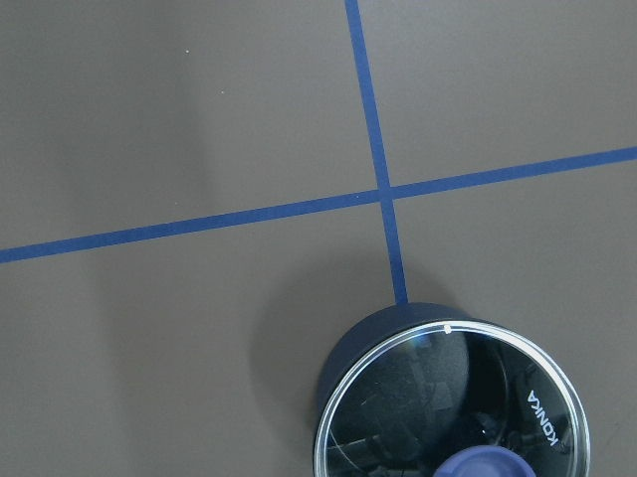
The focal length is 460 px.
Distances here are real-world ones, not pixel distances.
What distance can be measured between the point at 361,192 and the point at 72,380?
273 mm

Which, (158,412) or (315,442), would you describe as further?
(158,412)

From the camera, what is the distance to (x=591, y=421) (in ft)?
1.27

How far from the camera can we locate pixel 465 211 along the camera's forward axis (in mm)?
371

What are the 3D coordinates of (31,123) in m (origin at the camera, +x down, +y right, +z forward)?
(-0.089, -0.219, 0.352)

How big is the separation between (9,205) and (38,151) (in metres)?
0.05

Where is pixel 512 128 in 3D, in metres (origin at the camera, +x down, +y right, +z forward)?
(-0.089, 0.155, 0.369)

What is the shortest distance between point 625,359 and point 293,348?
277 millimetres

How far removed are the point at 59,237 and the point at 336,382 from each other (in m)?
0.24

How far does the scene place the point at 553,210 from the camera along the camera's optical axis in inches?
14.74

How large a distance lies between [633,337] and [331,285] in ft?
0.84

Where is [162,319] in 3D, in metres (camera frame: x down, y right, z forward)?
(0.063, -0.123, 0.365)

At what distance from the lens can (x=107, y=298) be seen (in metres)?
0.36

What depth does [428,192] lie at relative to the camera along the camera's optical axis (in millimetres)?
369

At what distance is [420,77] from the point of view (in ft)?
1.19

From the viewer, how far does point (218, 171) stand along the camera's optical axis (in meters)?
0.36

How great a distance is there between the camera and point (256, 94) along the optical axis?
0.36 meters

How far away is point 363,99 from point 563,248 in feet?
0.67

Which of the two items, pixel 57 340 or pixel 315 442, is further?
pixel 57 340

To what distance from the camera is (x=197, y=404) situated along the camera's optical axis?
37.0 centimetres
